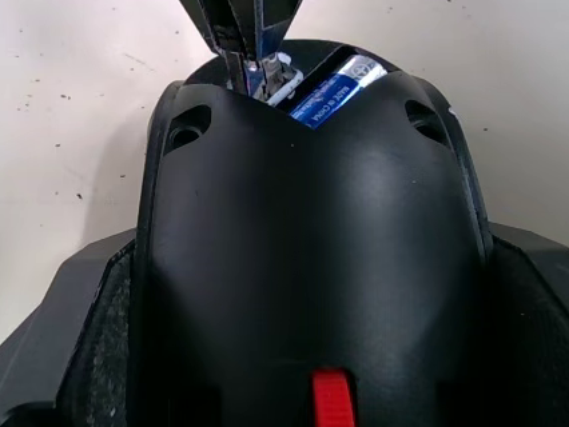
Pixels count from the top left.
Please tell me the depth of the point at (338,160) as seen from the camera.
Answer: about 8.6 centimeters
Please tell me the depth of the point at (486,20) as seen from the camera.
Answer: about 14.6 centimeters
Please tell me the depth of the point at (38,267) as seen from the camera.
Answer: about 10.5 centimeters
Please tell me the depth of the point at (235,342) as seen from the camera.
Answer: about 7.2 centimeters
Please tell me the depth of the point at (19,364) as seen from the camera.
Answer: about 5.8 centimeters
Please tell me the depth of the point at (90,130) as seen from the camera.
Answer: about 12.2 centimeters
